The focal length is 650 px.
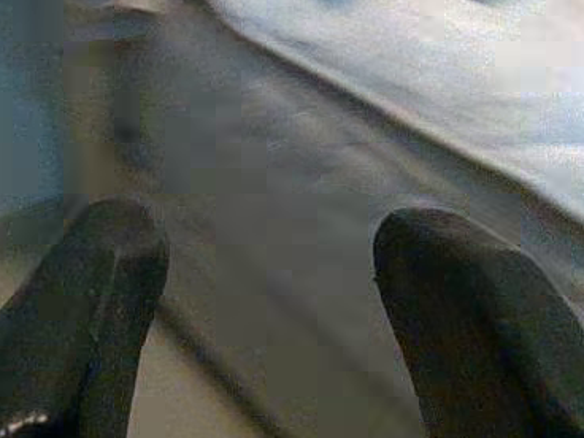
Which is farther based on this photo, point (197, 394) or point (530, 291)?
point (197, 394)

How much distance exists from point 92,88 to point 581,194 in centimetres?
59.8

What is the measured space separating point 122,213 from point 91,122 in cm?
81.0

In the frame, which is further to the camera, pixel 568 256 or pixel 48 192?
pixel 48 192

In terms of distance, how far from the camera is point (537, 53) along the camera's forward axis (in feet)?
1.658

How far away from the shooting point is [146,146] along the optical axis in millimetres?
813

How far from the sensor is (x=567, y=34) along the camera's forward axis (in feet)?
1.730

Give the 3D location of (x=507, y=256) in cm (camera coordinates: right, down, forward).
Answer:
(2.6, 0.4, 8.2)

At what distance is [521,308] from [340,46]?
0.494 meters

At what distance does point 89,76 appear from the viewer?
794 millimetres

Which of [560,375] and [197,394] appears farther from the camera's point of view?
[197,394]

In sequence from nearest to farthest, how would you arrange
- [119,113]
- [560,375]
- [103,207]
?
[560,375] → [103,207] → [119,113]

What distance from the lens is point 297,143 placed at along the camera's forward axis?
589mm

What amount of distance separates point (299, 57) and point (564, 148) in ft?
0.736

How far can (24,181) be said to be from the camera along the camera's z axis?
923 mm

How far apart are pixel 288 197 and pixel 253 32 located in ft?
0.525

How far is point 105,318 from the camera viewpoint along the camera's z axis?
0.067m

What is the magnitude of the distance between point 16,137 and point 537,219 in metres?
0.708

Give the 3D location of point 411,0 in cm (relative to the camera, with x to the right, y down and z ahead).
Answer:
(10.4, -18.9, 55.6)

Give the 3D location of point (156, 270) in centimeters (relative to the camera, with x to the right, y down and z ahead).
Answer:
(-1.9, 0.7, 8.9)

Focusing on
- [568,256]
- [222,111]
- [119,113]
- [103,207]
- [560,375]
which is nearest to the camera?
[560,375]

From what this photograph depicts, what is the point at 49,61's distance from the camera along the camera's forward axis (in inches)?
32.40

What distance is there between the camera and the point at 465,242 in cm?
8.6
